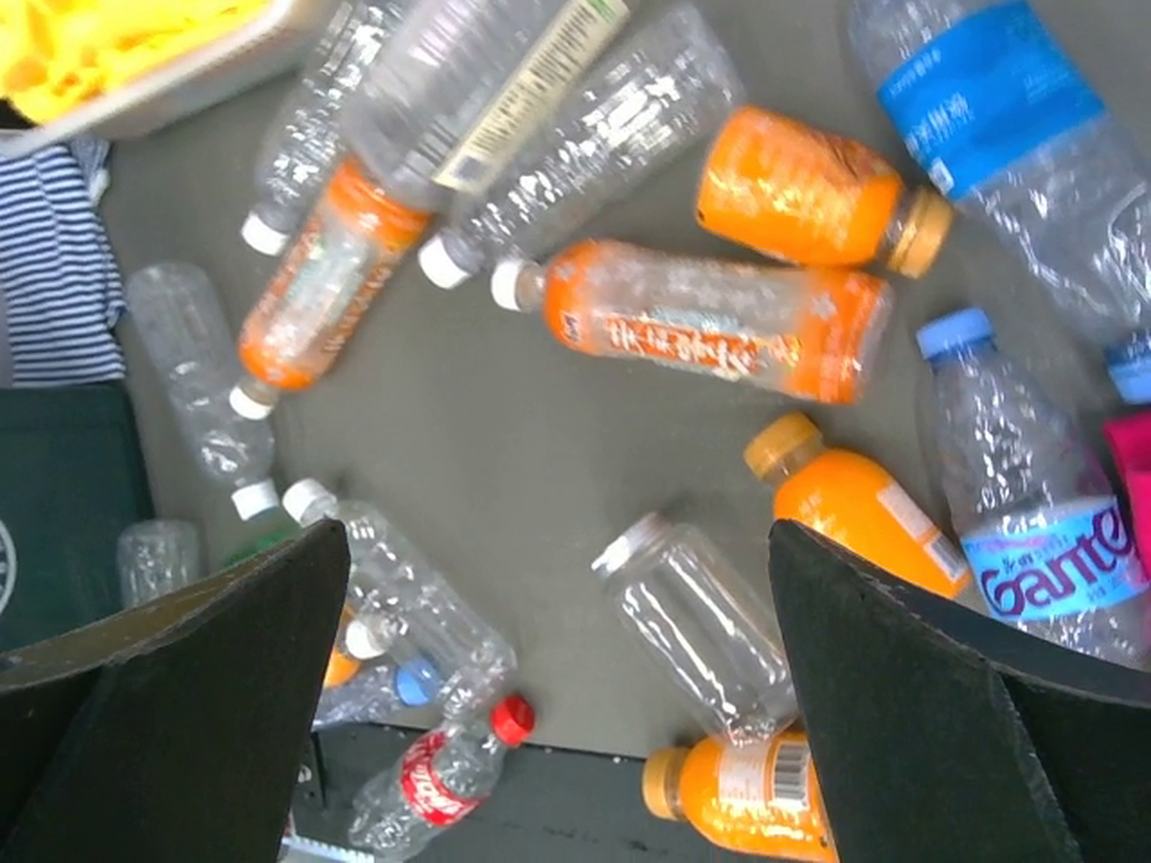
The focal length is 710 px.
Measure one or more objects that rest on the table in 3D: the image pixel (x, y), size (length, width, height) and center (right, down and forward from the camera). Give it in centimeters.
1. orange juice bottle: [776, 186], [11.1, 6.1, 6.0], [12.5, -11.2, 34.7] cm
2. orange juice bottle: [795, 333], [21.5, 6.0, 6.1], [5.4, -6.7, 38.7] cm
3. orange juice bottle: [356, 234], [20.8, 5.5, 6.3], [-17.5, -8.3, 49.6] cm

